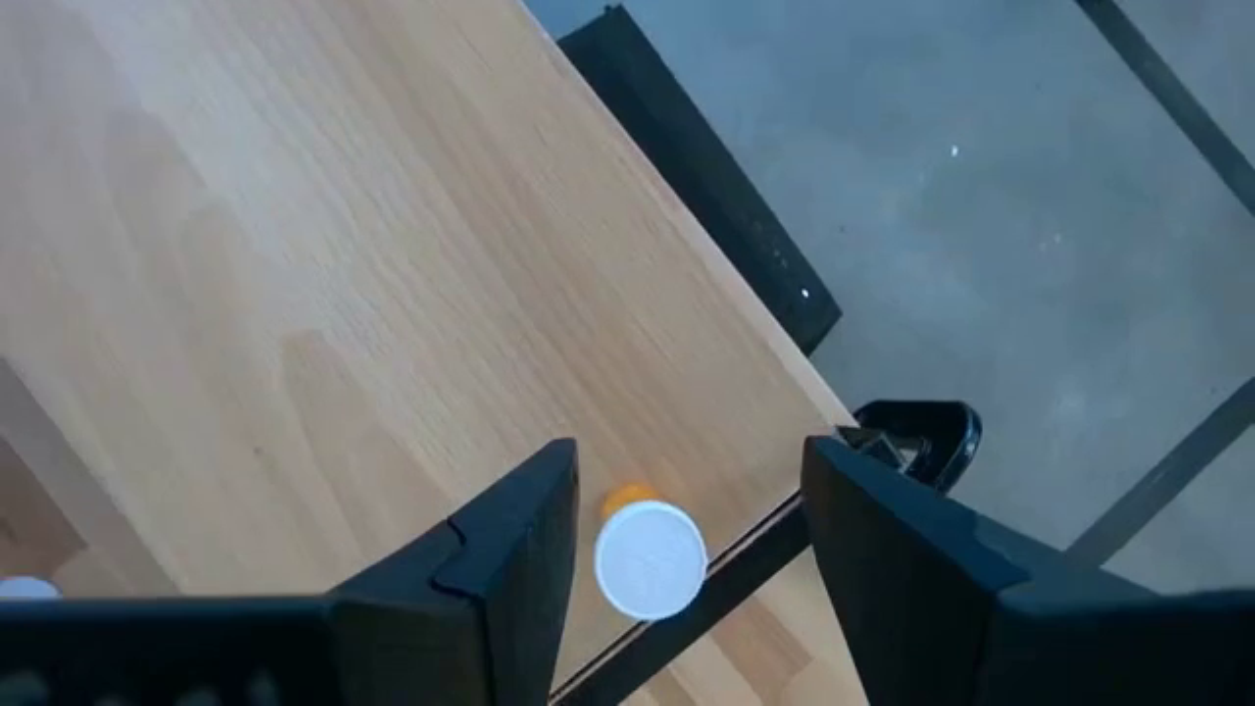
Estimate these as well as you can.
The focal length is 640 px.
The z-distance from the camera to the white cap at pixel column 652, row 548 is 0.147 m.
To grasp the white cap at pixel column 652, row 548, the gripper must open about 0.026 m.
